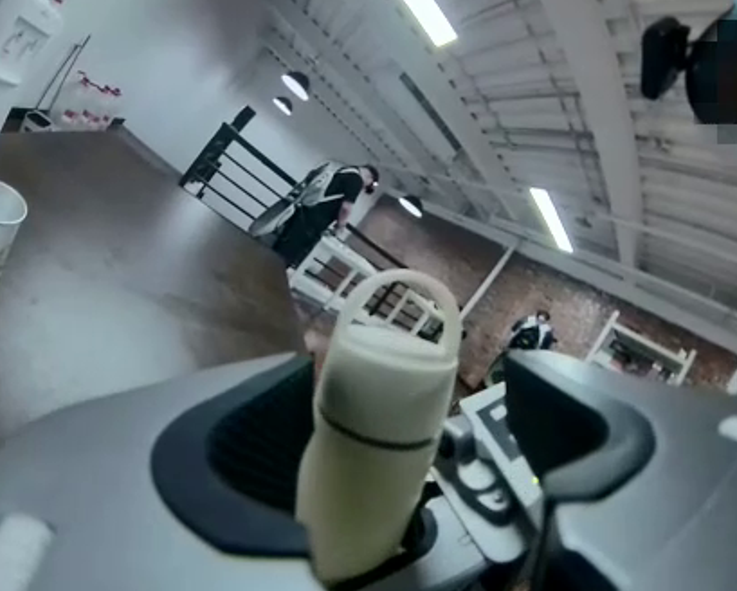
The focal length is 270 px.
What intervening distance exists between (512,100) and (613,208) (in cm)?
142.7

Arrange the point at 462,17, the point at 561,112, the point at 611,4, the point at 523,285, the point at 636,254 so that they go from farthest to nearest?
the point at 523,285
the point at 636,254
the point at 561,112
the point at 462,17
the point at 611,4

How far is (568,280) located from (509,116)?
250.5cm

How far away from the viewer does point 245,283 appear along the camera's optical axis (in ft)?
2.368

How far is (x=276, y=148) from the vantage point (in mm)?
4436

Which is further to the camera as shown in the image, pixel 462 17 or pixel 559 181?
pixel 559 181

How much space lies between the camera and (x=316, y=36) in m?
2.832

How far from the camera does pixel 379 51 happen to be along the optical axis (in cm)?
252.7

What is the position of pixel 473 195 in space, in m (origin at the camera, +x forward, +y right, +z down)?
(4.117, 1.766, -1.655)

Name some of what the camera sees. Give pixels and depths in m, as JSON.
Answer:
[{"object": "looped lid", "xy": [395, 312], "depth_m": 3.687}]

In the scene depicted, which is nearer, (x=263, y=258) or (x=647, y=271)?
(x=263, y=258)

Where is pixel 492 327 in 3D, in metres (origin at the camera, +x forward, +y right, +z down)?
(3.974, 1.883, 0.552)

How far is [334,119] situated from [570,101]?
415.6 cm

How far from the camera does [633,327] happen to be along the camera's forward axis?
8.161 feet

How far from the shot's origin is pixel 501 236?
427.0cm

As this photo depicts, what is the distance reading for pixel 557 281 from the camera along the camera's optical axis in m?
3.412

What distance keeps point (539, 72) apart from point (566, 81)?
24.5cm

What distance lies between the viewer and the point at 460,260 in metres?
4.787
